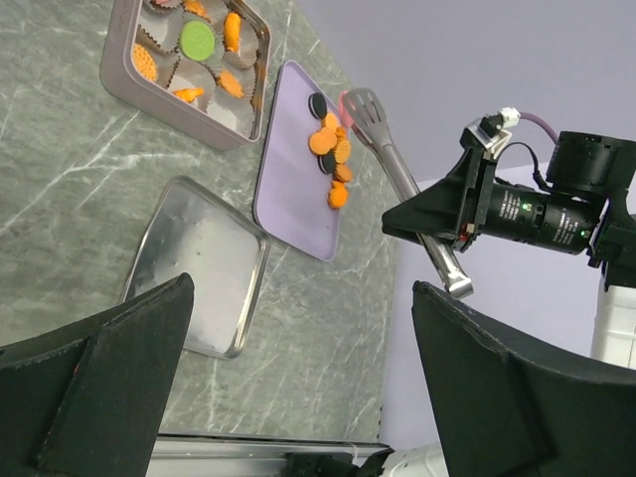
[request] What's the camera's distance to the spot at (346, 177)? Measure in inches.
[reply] Approximately 29.7 in.
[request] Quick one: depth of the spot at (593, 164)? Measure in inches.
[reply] Approximately 14.4 in.
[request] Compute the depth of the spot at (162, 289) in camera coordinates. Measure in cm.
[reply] Approximately 12.6 cm.
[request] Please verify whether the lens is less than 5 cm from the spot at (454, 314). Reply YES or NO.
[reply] NO.
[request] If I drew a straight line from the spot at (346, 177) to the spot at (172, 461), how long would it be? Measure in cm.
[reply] Approximately 53.8 cm.
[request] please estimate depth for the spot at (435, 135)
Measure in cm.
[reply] Approximately 95.7 cm.
